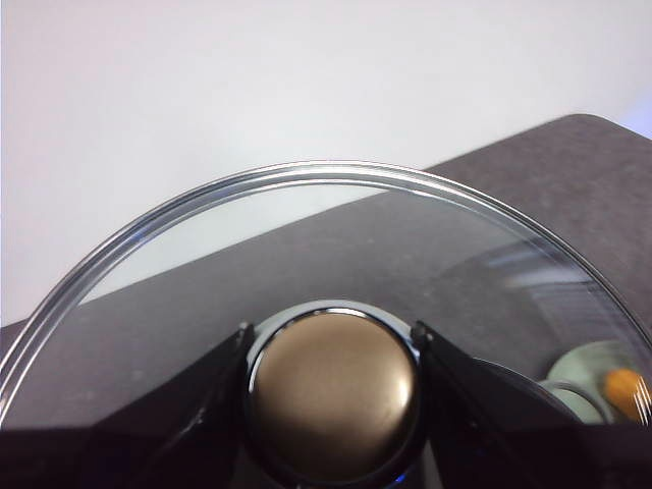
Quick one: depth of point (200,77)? I'd estimate 25.3 inches.
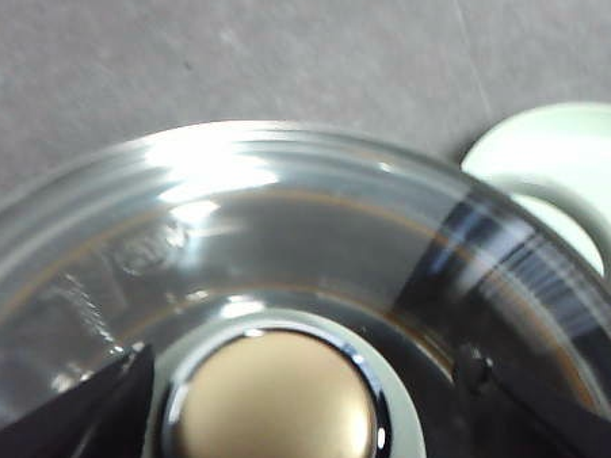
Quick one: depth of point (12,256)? I'd estimate 7.9 inches.
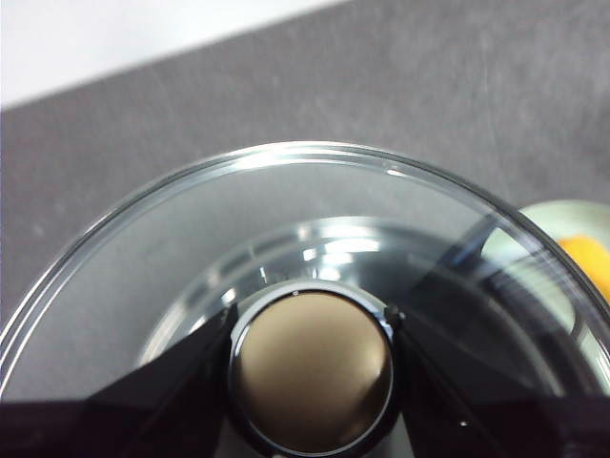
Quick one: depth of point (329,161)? I'd estimate 6.9 inches.
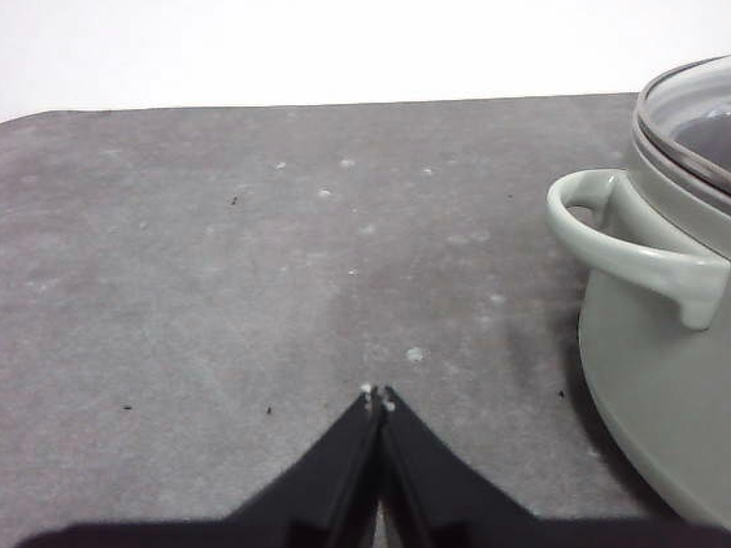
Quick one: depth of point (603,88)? I'd estimate 28.9 inches.
